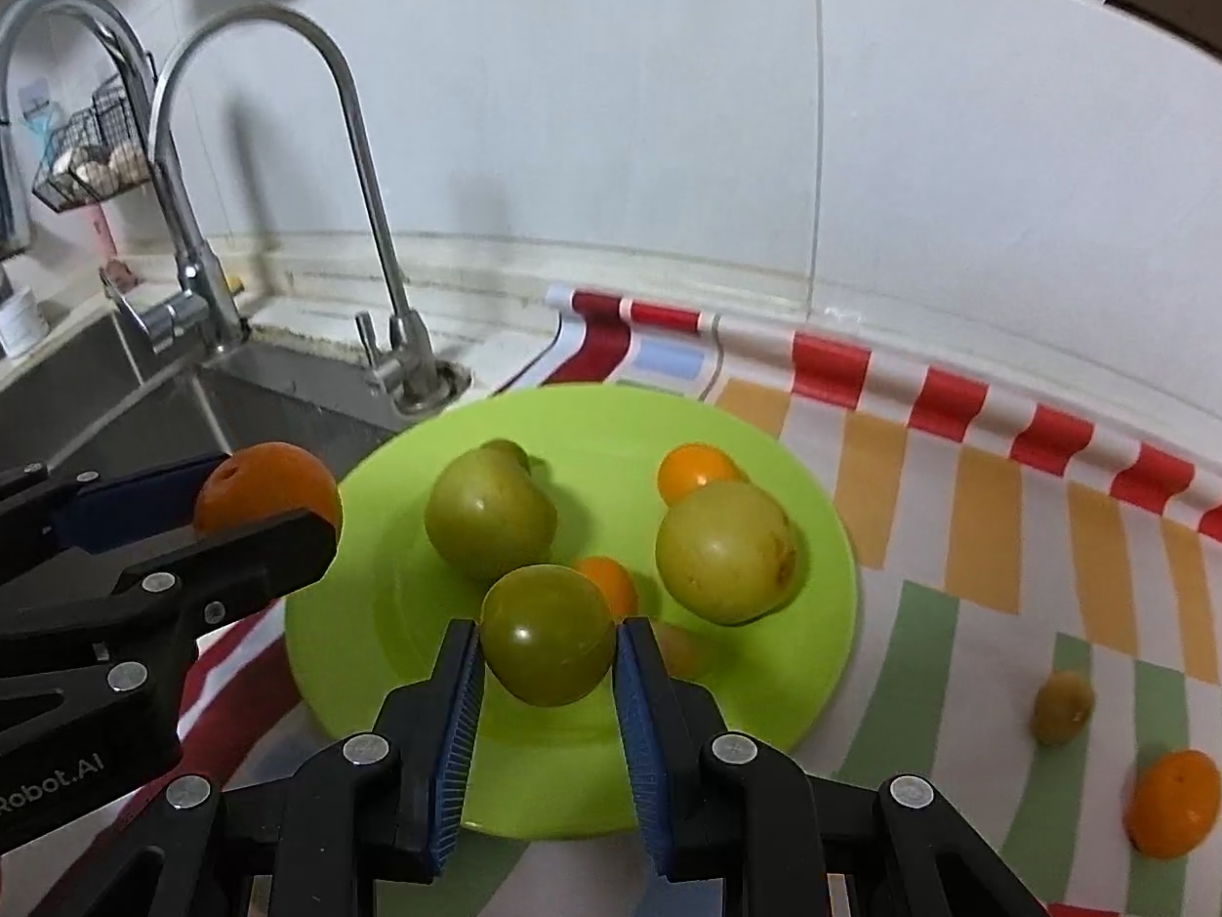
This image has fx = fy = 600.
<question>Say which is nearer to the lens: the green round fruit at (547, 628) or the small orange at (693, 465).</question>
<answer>green round fruit</answer>
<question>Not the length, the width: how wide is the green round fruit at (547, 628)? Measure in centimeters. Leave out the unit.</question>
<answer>2.6</answer>
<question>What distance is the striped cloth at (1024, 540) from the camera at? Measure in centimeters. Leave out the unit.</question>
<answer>21.6</answer>
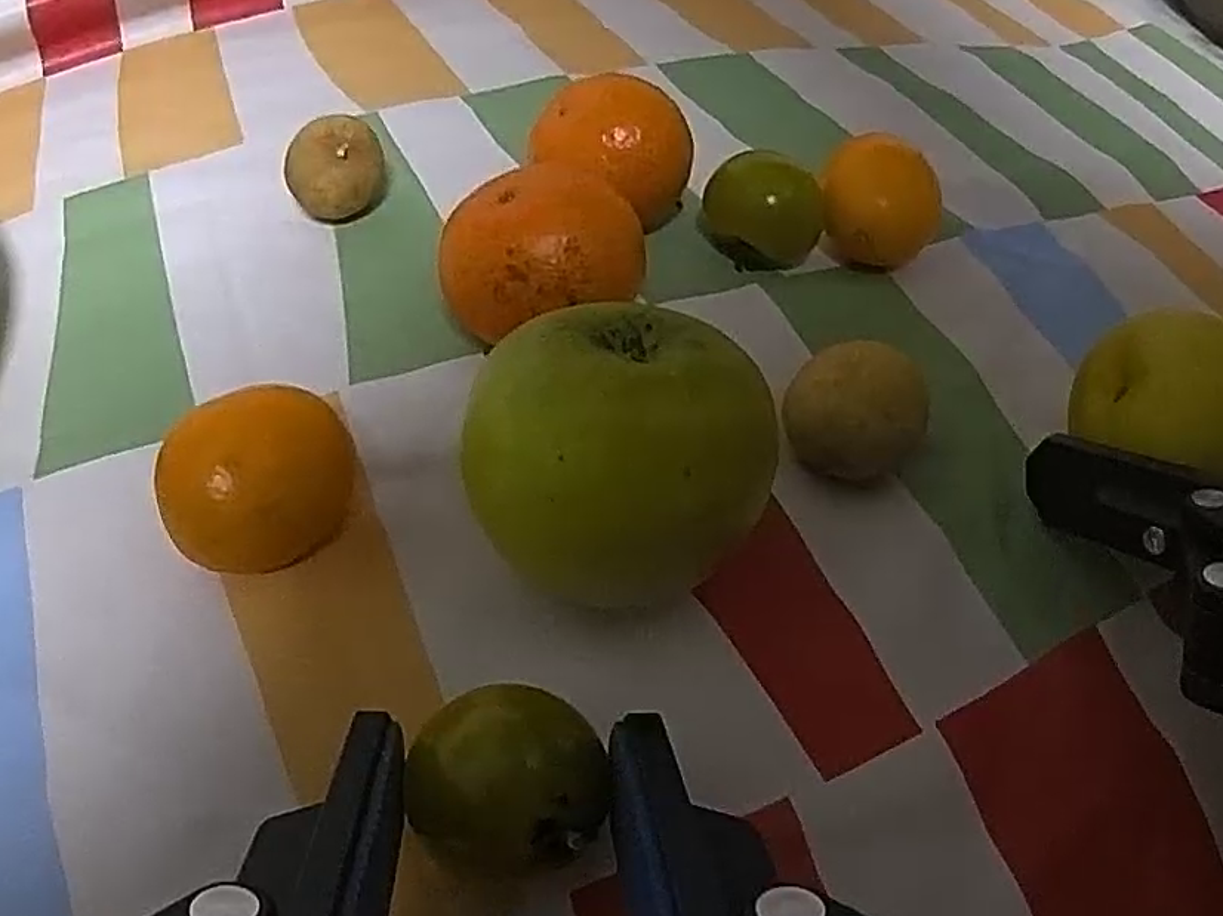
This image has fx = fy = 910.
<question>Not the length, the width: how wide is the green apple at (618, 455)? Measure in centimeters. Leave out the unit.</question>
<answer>4.8</answer>
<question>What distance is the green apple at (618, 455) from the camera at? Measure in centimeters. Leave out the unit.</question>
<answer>12.4</answer>
